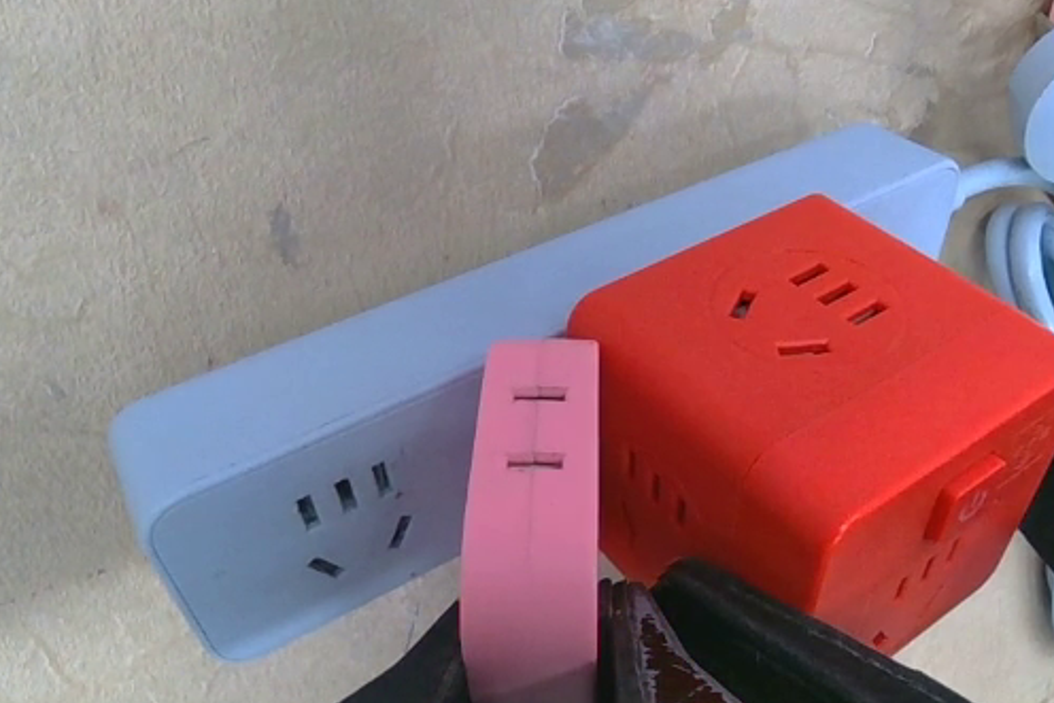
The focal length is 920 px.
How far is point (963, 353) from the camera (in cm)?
13.5
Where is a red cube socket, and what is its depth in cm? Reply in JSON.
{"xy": [840, 400], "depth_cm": 12.9}
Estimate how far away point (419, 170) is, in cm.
17.5
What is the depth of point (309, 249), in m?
0.168
